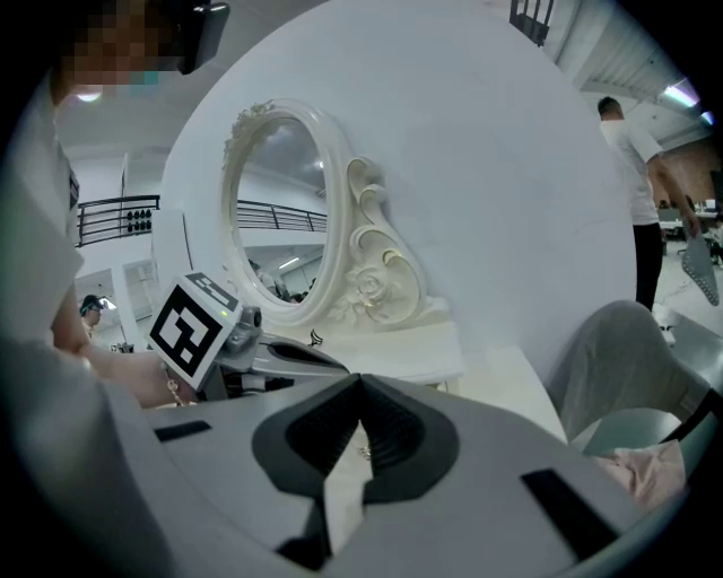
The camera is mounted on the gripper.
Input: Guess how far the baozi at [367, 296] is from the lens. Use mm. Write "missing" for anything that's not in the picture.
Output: missing
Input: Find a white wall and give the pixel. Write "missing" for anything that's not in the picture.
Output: [486, 171]
